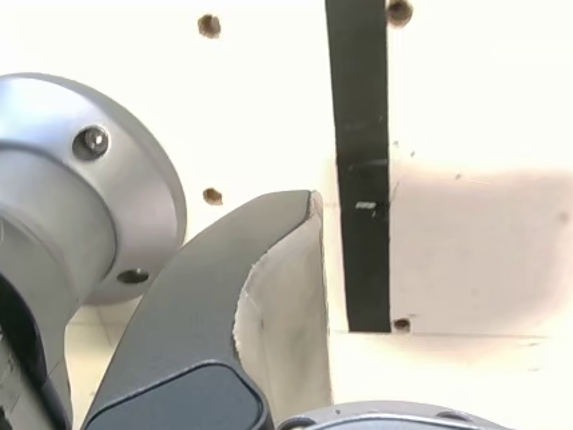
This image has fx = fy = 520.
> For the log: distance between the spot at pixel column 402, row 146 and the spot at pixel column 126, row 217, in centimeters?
Approximately 11.0 cm
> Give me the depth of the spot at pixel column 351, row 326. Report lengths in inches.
Approximately 9.6 in
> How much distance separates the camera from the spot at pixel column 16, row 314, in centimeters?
Approximately 15.5 cm
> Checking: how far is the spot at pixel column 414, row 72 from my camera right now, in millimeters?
Approximately 181 mm
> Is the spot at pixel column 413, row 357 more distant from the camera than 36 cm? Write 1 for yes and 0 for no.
0
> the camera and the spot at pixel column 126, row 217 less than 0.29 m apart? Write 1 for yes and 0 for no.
1
